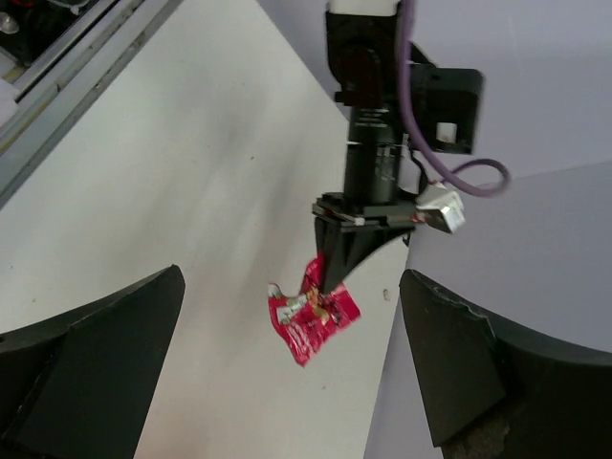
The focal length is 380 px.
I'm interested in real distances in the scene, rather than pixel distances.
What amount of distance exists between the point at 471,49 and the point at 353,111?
0.43 meters

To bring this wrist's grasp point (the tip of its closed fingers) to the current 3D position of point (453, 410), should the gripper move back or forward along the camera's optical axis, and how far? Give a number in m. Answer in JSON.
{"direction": "back", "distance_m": 0.052}

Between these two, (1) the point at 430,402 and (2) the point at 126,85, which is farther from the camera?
(2) the point at 126,85

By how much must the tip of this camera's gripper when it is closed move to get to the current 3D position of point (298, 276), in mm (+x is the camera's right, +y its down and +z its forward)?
(-7, 54, 490)

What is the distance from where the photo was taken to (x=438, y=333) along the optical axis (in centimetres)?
10.9

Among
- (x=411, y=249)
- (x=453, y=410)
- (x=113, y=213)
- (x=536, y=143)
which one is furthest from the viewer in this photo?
(x=411, y=249)

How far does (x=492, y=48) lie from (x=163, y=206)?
1.954 feet

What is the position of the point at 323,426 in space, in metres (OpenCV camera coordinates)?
(0.030, 0.330, 0.640)

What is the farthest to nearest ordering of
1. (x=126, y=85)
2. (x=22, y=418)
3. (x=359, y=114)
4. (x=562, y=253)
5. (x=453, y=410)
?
(x=562, y=253)
(x=126, y=85)
(x=359, y=114)
(x=453, y=410)
(x=22, y=418)

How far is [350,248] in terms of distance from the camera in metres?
0.38

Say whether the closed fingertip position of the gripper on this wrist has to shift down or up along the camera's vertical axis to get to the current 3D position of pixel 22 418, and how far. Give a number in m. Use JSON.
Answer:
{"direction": "down", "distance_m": 0.017}

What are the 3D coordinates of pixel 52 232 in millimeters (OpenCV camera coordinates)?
(-261, -2, 380)

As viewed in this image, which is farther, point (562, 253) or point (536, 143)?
point (536, 143)

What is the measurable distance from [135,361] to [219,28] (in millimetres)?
592

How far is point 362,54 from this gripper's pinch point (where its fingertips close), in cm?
22.1

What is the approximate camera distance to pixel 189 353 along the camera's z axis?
47.6cm

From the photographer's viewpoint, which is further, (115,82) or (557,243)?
(557,243)

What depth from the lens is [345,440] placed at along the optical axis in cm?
67.8

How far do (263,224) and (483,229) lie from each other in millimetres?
526

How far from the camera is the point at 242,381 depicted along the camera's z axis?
0.53m

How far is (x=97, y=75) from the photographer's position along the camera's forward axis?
0.43 meters

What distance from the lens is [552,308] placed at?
26.31 inches

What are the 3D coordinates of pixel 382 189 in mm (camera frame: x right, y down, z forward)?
(75, -44, 366)

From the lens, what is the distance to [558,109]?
2.254 feet

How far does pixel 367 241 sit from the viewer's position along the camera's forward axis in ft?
1.28

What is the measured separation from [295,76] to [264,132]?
0.16 metres

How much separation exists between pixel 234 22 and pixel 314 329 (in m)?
0.51
